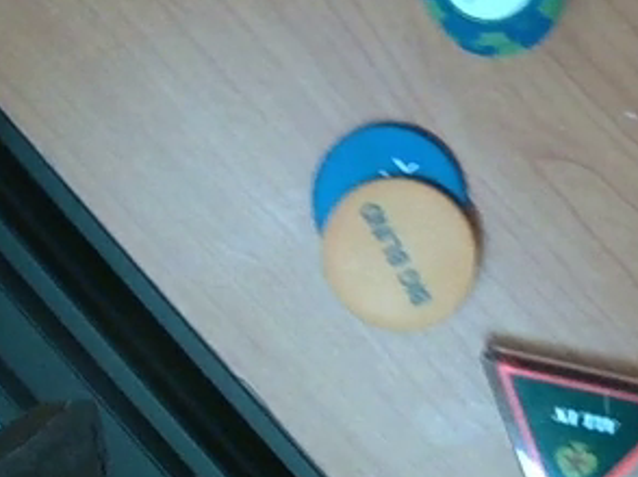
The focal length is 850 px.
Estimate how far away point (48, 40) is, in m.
0.28
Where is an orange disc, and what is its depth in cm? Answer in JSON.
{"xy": [398, 237], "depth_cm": 26.0}
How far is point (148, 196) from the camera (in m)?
0.28
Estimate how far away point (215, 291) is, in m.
0.28
